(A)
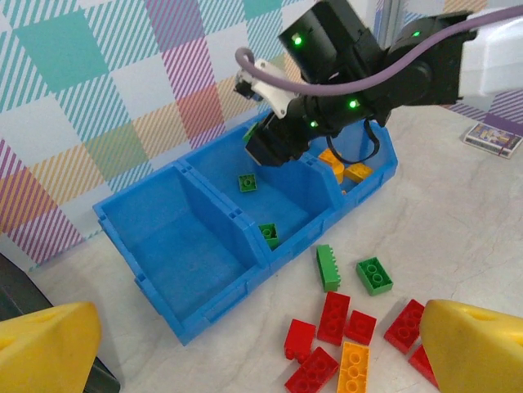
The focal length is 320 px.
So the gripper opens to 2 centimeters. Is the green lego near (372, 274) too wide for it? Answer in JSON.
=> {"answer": true}
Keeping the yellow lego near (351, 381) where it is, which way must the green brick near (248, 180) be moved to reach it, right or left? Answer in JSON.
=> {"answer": "right"}
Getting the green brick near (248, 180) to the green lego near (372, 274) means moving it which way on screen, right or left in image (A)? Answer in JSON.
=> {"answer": "right"}
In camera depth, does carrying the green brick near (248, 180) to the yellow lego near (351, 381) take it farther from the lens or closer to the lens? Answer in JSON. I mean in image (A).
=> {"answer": "closer"}
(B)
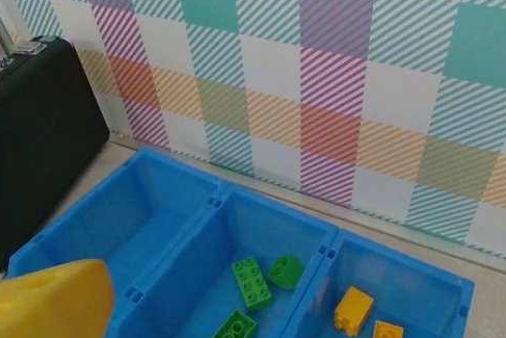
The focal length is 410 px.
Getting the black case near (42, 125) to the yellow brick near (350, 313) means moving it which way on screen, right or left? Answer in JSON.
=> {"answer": "right"}
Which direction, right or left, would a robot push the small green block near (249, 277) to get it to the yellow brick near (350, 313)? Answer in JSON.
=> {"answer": "right"}
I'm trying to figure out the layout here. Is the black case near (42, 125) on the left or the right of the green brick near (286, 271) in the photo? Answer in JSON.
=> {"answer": "left"}
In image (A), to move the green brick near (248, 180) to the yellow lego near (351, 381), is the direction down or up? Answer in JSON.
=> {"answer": "down"}
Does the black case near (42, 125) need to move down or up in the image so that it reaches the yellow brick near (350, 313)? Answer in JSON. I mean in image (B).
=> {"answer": "down"}
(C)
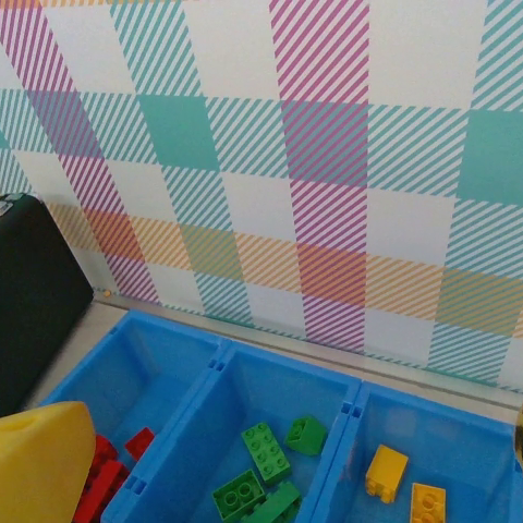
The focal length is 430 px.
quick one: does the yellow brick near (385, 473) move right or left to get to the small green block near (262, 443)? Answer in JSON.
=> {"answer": "left"}
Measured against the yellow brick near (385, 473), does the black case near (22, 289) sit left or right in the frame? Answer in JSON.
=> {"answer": "left"}
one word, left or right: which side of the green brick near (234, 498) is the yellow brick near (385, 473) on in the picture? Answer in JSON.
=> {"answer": "right"}
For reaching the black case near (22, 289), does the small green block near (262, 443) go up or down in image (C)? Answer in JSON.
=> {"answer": "up"}
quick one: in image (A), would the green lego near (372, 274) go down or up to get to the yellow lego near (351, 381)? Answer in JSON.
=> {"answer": "down"}
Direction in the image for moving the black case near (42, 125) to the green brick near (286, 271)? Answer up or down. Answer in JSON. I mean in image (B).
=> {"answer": "down"}
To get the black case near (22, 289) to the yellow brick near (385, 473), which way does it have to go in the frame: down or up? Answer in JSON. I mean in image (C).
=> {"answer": "down"}
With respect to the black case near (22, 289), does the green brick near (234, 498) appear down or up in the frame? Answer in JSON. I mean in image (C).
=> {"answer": "down"}
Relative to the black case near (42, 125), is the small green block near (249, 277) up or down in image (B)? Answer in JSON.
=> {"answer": "down"}
